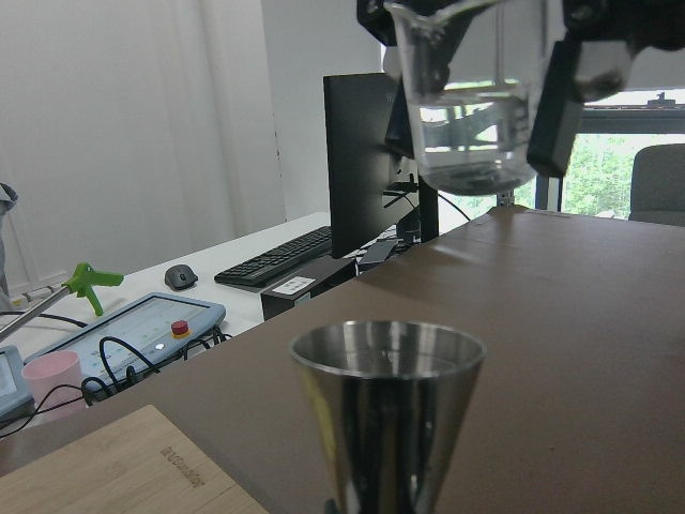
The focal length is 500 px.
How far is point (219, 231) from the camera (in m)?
2.599
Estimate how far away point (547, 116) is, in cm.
22.0
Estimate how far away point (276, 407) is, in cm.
55.7
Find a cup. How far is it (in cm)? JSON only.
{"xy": [50, 369], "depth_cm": 72.2}
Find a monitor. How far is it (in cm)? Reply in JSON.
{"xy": [365, 168], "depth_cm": 94.8}
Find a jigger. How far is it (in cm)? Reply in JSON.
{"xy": [389, 384], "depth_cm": 12.4}
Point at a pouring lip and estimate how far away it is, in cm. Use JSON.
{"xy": [474, 361], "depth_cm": 13.4}
